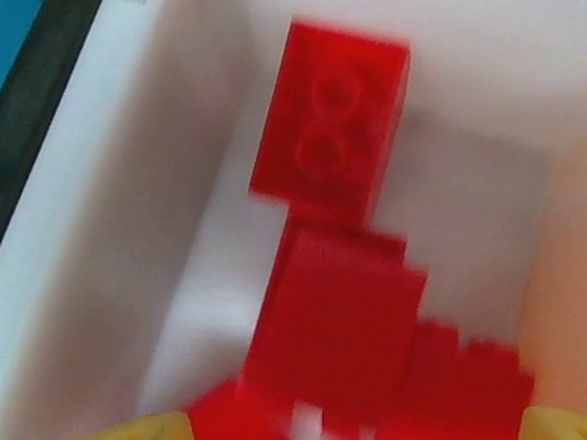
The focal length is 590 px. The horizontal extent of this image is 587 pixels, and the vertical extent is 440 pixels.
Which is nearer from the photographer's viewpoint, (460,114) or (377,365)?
(377,365)

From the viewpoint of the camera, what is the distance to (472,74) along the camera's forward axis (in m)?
0.150

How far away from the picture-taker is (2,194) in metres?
0.104

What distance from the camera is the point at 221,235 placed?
0.180 meters

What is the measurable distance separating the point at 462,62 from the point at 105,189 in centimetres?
9.2

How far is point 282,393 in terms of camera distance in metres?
0.125

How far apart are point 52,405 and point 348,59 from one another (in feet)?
0.337

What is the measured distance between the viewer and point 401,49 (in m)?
0.149

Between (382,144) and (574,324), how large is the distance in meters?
0.063

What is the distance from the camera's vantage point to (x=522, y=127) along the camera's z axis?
0.169m

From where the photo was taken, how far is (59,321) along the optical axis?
10.7 cm

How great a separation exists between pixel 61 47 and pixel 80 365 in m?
0.061

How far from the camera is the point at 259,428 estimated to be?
148 mm

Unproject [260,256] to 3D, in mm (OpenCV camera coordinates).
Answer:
(-9, 11, 178)

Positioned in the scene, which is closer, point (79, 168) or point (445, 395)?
point (79, 168)

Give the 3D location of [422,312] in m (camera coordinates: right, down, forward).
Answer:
(0.038, 0.027, 0.172)

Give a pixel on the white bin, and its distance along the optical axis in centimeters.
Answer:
(468,47), 14.0 centimeters

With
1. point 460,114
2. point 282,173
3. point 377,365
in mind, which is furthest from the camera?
point 460,114
